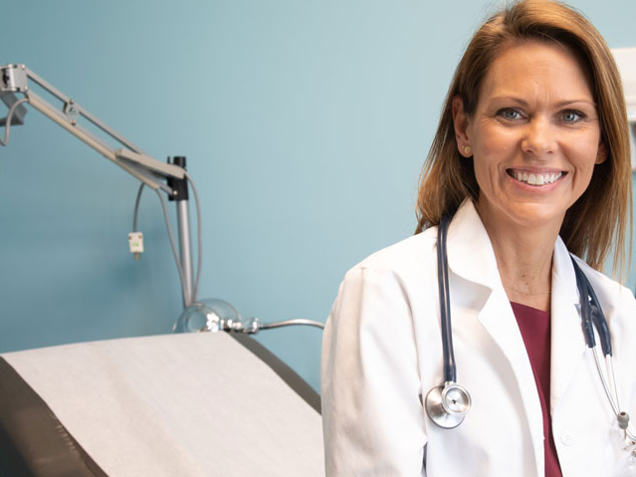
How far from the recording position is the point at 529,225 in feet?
3.40

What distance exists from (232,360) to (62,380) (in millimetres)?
458

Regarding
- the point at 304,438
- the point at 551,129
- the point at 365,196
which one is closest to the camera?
the point at 551,129

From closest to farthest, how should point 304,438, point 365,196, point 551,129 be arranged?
1. point 551,129
2. point 304,438
3. point 365,196

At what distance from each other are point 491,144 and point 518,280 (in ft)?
0.73

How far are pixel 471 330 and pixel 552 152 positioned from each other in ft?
0.84

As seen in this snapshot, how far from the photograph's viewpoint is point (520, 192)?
39.8 inches

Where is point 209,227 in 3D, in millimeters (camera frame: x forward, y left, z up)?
(2364, 332, 33)

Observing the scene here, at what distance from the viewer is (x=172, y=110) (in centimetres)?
238

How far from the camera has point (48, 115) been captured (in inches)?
72.6

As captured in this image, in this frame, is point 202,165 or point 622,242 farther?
point 202,165

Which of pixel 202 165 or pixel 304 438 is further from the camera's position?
pixel 202 165

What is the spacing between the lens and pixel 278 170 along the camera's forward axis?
92.4 inches

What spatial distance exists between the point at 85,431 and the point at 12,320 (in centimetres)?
105

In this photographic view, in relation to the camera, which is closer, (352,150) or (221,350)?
(221,350)

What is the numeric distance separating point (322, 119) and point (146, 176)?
1.91 feet

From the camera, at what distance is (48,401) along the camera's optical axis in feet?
4.93

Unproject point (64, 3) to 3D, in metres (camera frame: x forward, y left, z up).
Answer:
(2.40, 0.78, 0.72)

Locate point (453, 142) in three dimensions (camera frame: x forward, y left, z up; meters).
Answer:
(1.14, -0.20, 0.14)

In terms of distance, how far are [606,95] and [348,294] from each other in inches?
17.3

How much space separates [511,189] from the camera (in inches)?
40.0

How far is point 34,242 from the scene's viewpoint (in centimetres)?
240

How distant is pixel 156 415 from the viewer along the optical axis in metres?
1.63
